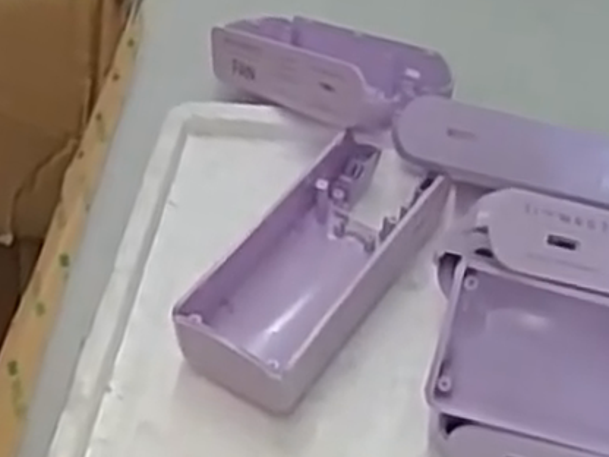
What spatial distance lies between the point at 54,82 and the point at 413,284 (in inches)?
10.52

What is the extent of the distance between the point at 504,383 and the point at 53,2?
33.6cm

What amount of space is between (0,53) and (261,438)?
304mm

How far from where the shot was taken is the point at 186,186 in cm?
40.1

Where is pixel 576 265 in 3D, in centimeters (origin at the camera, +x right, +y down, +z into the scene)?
(7.5, 1.0, 29.1)

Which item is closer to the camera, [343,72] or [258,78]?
[343,72]

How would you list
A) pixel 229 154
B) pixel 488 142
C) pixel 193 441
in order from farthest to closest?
pixel 229 154 → pixel 488 142 → pixel 193 441

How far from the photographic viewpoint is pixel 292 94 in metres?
0.40

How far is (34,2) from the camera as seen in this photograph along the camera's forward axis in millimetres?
542

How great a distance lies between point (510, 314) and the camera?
316 mm

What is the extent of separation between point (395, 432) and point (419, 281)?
63 millimetres

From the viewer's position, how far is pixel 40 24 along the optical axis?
544 mm

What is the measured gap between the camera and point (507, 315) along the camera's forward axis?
31.6 cm

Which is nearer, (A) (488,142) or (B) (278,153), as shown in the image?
(A) (488,142)

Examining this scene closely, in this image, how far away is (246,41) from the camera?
1.383 feet

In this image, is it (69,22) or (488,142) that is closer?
(488,142)

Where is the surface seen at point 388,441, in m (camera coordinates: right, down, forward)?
(0.026, 0.066, 0.329)

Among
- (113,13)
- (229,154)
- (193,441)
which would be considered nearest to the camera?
(193,441)

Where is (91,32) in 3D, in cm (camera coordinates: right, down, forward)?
(-11.1, -10.2, 54.8)

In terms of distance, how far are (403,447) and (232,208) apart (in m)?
0.12

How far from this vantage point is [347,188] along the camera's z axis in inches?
15.19

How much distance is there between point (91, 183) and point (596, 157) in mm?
201

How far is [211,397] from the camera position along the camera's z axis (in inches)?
13.38
